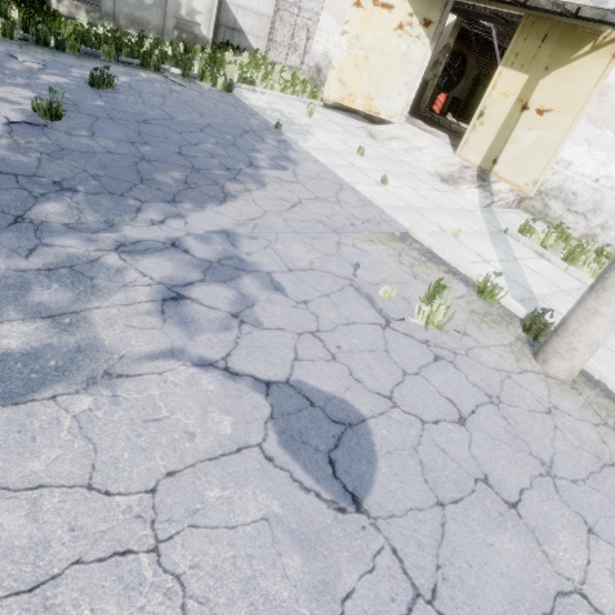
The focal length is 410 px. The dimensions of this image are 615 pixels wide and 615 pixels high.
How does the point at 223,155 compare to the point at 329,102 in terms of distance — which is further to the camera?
the point at 329,102

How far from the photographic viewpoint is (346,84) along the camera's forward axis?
1353 cm

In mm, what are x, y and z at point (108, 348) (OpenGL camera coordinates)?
(-1510, -304, -3187)

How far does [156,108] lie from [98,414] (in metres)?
7.68

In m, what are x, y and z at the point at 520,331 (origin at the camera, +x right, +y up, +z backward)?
(2.81, -0.31, -5.43)

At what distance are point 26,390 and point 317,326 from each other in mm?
2440

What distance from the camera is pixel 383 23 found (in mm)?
12466

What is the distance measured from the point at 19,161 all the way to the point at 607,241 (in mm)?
11586

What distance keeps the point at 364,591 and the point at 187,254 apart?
343 cm

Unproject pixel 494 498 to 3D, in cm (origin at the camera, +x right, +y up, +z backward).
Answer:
(141, -142, -318)

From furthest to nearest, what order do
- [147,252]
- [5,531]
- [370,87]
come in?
[370,87] > [147,252] > [5,531]

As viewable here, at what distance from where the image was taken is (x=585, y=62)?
9419 mm

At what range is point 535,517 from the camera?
10.3 ft

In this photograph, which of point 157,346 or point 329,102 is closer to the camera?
point 157,346

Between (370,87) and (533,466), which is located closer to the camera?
(533,466)

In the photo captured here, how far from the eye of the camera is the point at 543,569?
2.84 meters

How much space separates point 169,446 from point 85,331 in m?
1.21

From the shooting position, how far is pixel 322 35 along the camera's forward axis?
16.8 m

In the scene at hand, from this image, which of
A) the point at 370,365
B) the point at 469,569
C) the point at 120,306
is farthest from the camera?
the point at 370,365

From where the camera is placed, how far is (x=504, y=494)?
3239mm

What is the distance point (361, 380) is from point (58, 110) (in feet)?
20.5

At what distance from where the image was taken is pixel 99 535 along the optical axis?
2.23 meters

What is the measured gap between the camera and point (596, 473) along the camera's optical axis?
373 centimetres
